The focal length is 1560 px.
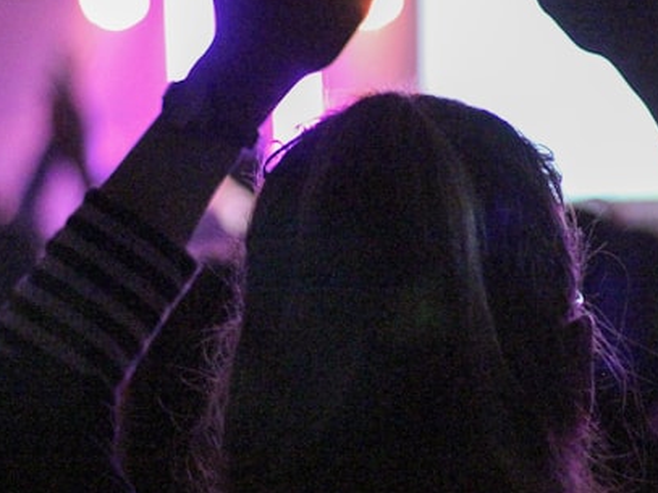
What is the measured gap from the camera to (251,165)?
1343mm

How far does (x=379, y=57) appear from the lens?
33.0ft

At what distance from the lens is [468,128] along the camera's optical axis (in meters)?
0.83

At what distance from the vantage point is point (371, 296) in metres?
0.80

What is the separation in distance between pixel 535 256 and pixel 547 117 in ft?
24.3

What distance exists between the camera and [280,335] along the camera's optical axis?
81 cm

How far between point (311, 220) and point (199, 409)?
0.61 m

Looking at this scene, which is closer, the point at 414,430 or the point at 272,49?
the point at 414,430

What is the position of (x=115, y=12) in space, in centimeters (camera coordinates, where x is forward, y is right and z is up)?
(1026, -140, 154)

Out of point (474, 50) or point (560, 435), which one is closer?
point (560, 435)

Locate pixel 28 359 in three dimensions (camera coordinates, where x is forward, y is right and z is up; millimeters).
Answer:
(838, -159, -60)

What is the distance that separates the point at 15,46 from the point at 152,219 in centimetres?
966

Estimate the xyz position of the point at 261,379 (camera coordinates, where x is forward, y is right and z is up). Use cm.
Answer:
(82, -4, -7)

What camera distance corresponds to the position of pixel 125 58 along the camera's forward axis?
34.0 ft

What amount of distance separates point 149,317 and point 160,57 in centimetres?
960

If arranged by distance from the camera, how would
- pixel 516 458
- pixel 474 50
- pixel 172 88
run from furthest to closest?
pixel 474 50
pixel 172 88
pixel 516 458

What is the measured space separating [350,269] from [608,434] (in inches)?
21.8

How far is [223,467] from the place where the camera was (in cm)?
85

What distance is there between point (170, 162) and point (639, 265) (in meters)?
1.27

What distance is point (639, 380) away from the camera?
144 centimetres

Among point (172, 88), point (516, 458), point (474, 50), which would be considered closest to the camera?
point (516, 458)

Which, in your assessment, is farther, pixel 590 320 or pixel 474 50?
pixel 474 50

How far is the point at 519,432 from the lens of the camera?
2.61 feet
